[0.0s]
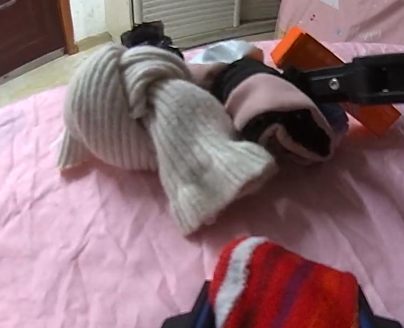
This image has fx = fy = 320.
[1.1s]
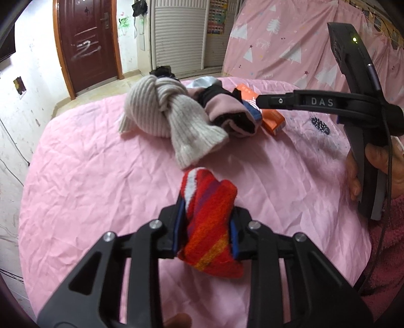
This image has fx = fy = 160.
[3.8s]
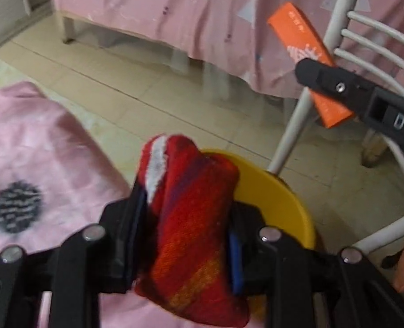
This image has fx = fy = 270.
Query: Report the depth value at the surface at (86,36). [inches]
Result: approx. 61.4in
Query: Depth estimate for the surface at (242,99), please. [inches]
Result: approx. 49.4in
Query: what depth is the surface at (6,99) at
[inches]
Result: approx. 9.3in
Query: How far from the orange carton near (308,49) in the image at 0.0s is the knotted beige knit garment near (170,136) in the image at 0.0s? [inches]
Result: approx. 3.4in
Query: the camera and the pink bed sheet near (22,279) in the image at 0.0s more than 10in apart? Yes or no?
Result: no
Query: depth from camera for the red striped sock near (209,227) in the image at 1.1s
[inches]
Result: approx. 3.1in
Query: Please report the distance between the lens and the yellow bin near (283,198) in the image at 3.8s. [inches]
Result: approx. 14.2in
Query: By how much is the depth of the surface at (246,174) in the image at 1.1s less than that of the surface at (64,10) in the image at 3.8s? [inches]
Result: 44.7in
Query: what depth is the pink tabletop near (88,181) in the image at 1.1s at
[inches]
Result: approx. 4.9in
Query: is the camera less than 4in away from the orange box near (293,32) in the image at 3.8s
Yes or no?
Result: no
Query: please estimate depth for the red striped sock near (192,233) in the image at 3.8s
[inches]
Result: approx. 3.4in
